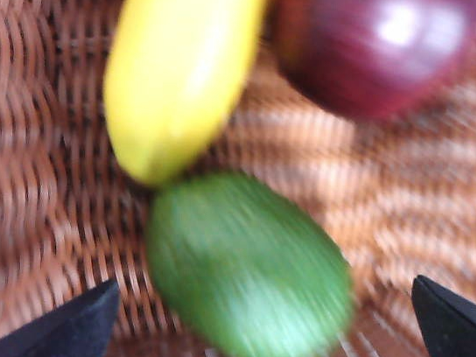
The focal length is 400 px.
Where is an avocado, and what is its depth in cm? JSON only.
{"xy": [248, 270], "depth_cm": 11.8}
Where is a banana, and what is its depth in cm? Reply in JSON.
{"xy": [178, 60], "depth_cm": 11.4}
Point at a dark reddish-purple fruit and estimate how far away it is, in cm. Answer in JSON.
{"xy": [379, 39], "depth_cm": 11.0}
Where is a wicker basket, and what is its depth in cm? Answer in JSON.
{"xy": [417, 184], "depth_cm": 16.8}
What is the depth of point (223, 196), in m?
0.12
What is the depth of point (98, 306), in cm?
10.9
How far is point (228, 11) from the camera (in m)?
0.12
